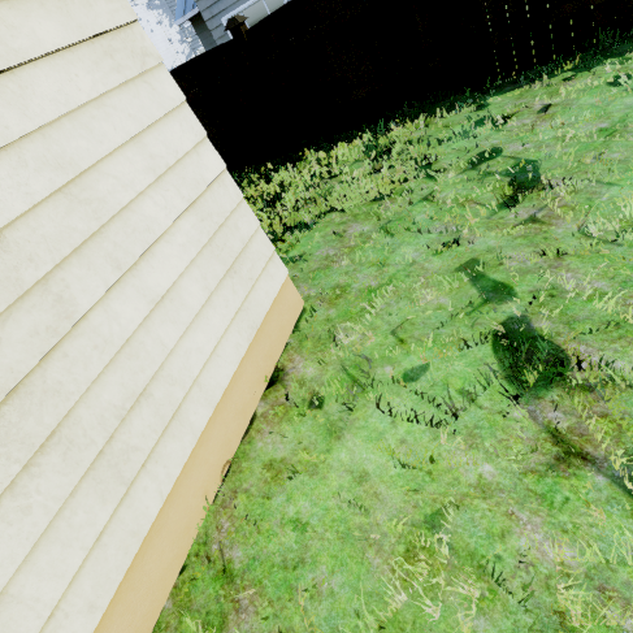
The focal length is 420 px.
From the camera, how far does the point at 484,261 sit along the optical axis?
10.1ft

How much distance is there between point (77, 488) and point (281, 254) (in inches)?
115

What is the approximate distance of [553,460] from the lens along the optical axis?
1968mm

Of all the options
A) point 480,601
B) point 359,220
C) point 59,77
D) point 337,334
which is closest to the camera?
point 480,601

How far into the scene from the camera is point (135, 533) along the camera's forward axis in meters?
2.11

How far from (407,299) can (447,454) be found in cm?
126

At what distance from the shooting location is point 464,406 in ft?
7.56

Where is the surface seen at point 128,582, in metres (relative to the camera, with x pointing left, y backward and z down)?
(0.91, -2.09, 1.27)

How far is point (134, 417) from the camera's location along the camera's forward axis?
2.15 meters

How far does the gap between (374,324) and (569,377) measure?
4.20 ft

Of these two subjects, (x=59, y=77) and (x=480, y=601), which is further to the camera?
(x=59, y=77)

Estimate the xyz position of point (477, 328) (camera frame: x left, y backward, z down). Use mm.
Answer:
(-1006, -2672, 59)

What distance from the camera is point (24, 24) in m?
1.74

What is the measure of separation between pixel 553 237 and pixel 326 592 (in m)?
2.54

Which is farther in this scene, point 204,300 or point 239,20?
point 239,20

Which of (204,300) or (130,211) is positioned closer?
(130,211)

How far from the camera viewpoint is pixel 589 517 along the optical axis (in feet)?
5.64

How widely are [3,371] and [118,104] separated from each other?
1484 mm

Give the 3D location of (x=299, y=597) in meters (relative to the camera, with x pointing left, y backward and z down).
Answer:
(0.08, -1.94, 1.22)

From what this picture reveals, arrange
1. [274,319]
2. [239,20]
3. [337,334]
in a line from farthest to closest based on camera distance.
[239,20]
[274,319]
[337,334]

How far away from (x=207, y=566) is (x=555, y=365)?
2123 millimetres

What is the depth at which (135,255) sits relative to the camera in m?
2.19

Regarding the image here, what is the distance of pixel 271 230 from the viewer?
502 centimetres
